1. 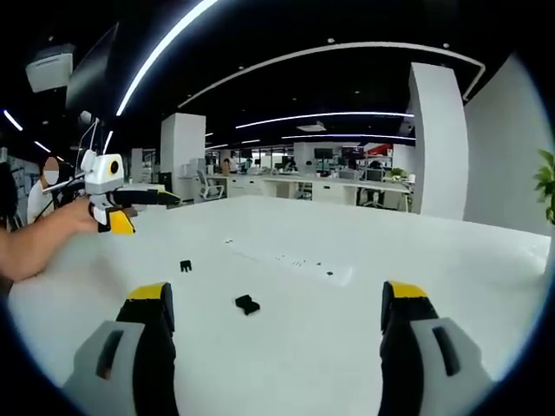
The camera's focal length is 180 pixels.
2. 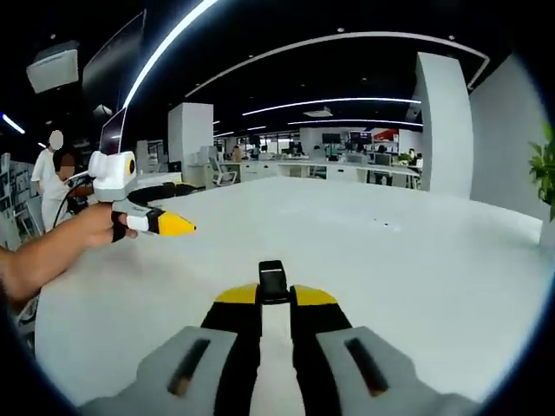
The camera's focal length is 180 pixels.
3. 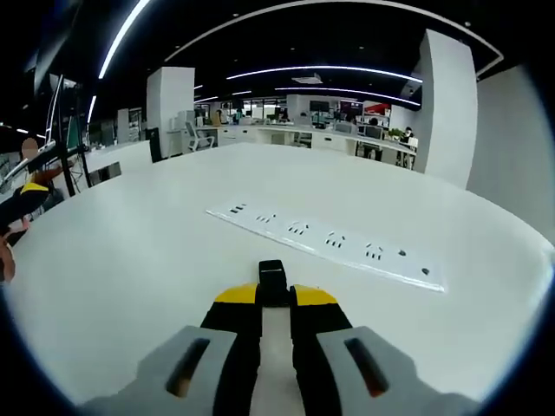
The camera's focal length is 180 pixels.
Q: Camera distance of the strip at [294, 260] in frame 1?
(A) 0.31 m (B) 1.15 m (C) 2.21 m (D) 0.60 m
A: A
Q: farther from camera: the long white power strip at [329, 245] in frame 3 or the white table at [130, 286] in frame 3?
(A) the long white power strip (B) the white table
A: A
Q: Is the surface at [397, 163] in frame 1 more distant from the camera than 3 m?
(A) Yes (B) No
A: A
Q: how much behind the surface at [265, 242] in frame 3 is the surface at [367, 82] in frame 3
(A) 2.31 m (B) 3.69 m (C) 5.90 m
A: B
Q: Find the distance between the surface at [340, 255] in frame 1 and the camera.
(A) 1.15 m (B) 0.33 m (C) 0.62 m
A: B
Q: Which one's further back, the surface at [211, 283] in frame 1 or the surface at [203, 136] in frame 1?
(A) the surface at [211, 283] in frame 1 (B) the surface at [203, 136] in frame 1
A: B
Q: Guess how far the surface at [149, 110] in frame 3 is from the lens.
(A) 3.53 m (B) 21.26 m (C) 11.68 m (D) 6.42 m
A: A
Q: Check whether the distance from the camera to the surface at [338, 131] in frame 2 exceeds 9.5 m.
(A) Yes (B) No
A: B
